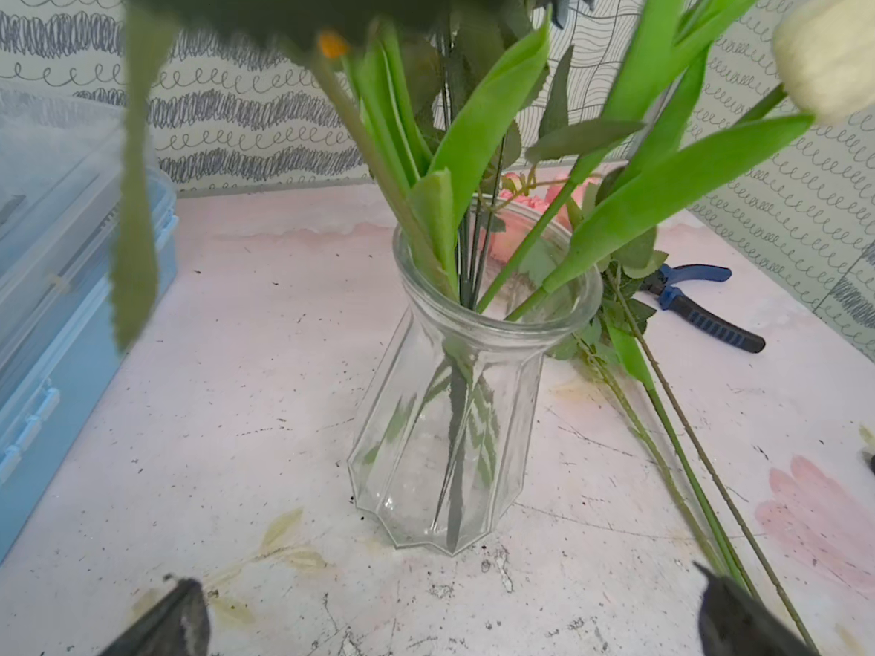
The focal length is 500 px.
Operator: How far ahead of the fingertips is the bloom near (x=858, y=38), measured along the gripper's pointing direction?
Robot: 97 millimeters
Operator: From the end effector's own viewpoint, up or down to point at the bloom near (x=858, y=38)?
Robot: up
Operator: In order to align with the bloom near (x=858, y=38), should the arm translate left or right?
Robot: right
